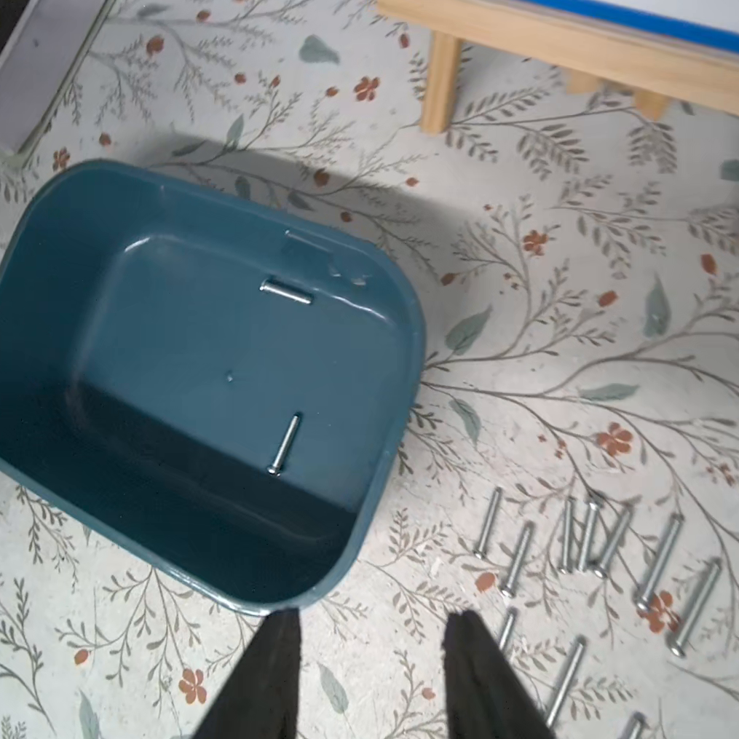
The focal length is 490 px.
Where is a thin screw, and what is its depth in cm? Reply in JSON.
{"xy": [715, 563], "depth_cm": 23.1}
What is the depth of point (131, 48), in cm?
36.8
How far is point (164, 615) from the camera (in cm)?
29.3
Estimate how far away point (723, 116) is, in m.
0.260
